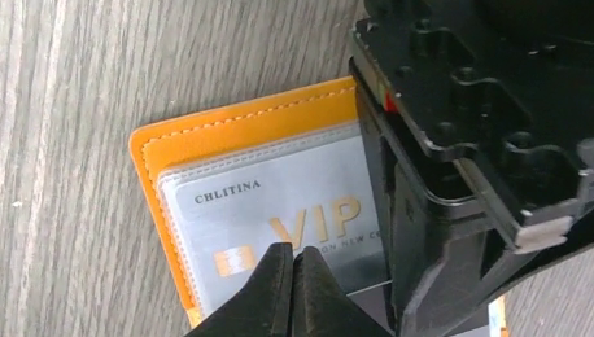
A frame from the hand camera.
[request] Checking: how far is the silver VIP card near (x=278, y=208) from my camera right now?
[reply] Roughly 0.157 m.
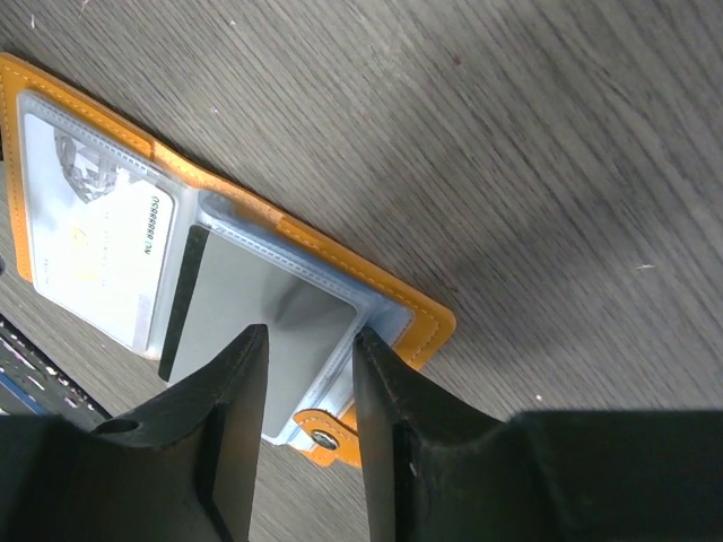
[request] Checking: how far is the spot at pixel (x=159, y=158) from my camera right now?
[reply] Roughly 0.138 m.
